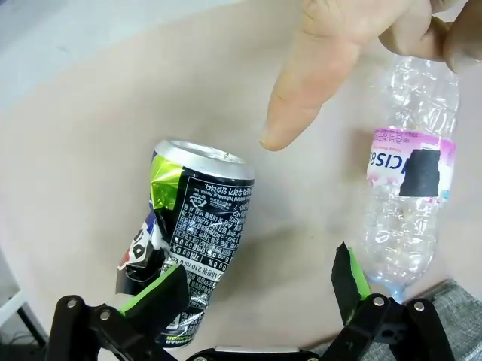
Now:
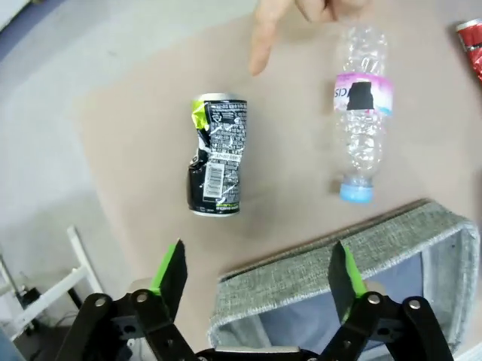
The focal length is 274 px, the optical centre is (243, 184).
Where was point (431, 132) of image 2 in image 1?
[468, 200]
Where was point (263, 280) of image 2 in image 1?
out of view
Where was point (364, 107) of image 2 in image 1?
[426, 194]
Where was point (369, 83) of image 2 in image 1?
[437, 153]
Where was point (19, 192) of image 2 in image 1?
out of view
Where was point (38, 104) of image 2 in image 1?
out of view
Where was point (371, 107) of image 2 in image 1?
[435, 194]
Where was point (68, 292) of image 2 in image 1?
[18, 312]
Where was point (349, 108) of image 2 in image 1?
[402, 193]
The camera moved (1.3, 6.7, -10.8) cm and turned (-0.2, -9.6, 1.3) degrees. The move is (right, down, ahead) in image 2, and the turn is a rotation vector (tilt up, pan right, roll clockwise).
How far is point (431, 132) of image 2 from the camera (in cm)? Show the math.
Same point in image 1: (468, 200)
Lens distortion: too large to triangulate
Depth ≈ 25.5 cm
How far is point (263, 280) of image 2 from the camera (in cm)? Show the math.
Same point in image 1: out of view, so can't triangulate
Depth ≈ 25.2 cm
